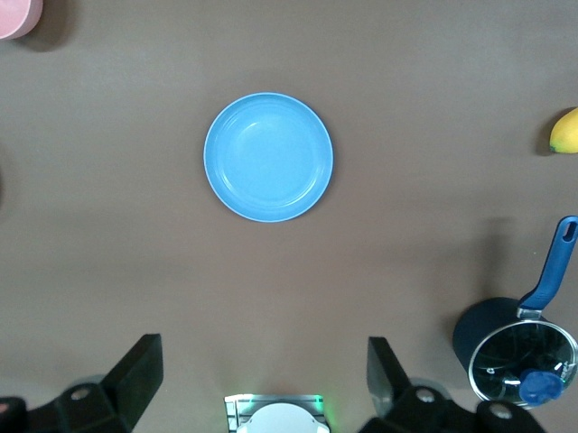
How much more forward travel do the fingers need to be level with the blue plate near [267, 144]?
15.7 inches
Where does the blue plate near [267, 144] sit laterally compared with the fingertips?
Left 0.9 inches
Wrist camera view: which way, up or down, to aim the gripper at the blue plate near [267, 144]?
Up
